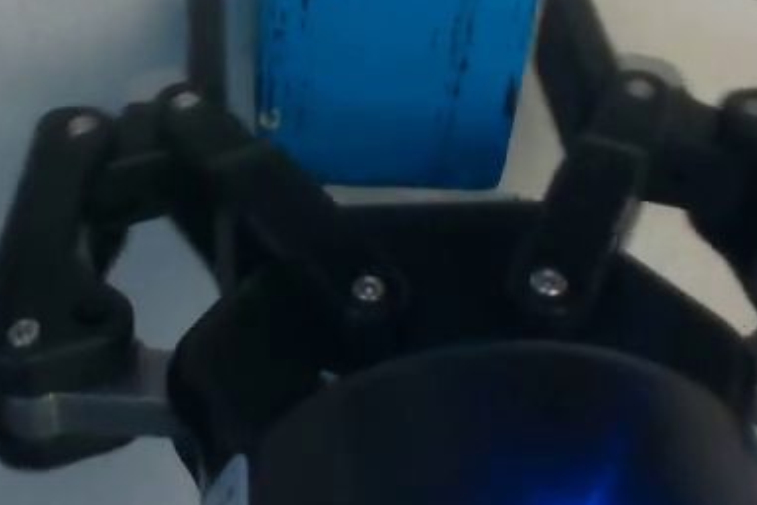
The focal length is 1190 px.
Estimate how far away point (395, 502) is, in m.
0.110
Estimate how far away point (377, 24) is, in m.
0.215
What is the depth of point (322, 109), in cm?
22.5
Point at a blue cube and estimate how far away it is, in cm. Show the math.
Location: (399, 22)
Edge pixels: (256, 20), (534, 28)
Span in pixels = sqrt((534 - 256)^2 + (28 - 20)^2) = 278 px
Physical span: about 5.0 cm
Distance from the camera = focal length * physical span / span in pixels = 1190 * 5.0 / 278 = 21.4 cm
